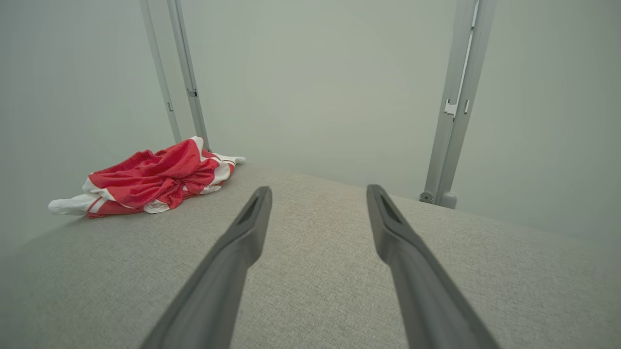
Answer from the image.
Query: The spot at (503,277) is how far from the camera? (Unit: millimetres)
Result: 260 mm
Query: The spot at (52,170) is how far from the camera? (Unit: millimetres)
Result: 721 mm
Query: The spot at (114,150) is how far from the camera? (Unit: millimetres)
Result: 855 mm
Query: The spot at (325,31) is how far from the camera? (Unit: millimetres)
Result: 687 mm
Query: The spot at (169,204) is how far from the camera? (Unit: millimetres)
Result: 422 mm
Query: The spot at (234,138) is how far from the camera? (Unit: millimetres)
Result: 1047 mm
